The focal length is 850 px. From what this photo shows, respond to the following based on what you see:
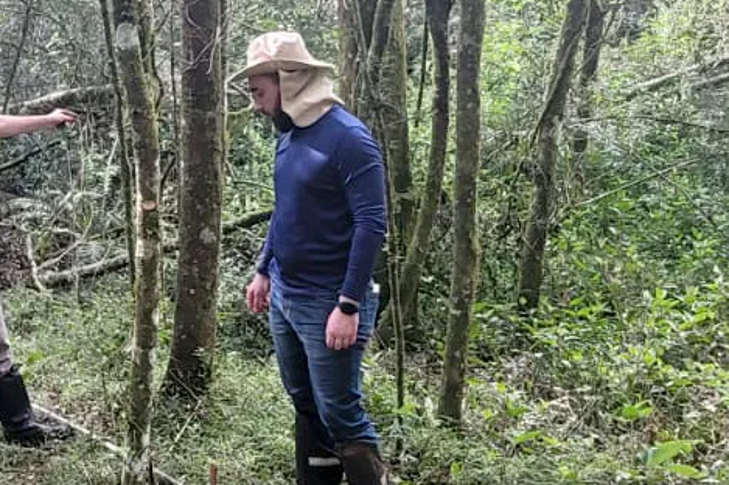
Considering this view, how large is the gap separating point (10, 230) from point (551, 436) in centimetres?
554

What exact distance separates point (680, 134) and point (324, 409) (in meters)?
6.91

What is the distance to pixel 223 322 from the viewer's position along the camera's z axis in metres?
6.21

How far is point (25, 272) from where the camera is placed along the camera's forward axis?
24.9 feet

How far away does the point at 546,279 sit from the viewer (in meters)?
7.09

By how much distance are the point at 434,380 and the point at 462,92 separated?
2.05 metres

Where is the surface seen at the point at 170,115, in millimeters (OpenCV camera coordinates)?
(-1901, -1238, 8116)

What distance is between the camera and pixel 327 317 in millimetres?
3523

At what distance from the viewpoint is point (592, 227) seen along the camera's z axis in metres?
8.04

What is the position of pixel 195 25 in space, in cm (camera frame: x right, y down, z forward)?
(-94, -120, 459)

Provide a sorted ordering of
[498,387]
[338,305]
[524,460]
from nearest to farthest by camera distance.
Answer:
[338,305], [524,460], [498,387]

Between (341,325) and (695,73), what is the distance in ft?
26.7

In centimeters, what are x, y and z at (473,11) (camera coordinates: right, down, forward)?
(51, -111, 419)

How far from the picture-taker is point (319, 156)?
137 inches

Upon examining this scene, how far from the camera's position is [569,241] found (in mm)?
7548

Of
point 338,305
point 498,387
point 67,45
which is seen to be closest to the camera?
point 338,305

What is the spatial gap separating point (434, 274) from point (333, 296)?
3.08m

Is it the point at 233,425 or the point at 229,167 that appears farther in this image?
the point at 229,167

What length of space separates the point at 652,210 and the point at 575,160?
995 millimetres

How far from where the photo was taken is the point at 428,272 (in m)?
6.58

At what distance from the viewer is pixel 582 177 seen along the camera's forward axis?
840 cm

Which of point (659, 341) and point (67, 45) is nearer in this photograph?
point (659, 341)

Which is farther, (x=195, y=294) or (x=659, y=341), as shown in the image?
(x=659, y=341)
